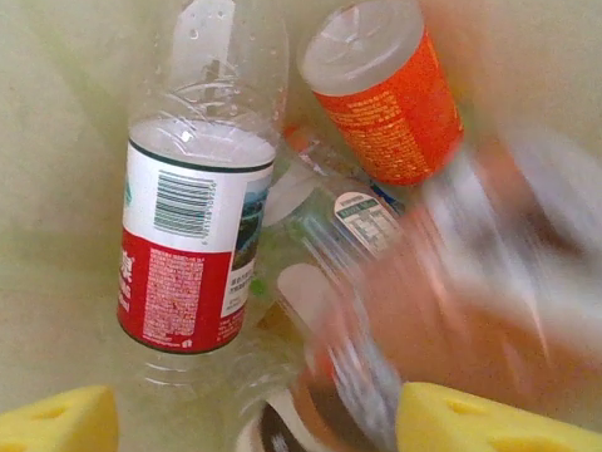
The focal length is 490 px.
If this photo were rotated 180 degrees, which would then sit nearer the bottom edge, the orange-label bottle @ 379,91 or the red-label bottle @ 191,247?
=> The orange-label bottle.
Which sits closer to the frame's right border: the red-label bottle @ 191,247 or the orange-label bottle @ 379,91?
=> The orange-label bottle.
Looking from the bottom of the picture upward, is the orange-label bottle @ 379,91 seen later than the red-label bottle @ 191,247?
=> Yes.
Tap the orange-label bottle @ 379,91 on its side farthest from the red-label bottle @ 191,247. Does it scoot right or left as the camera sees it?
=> Left.
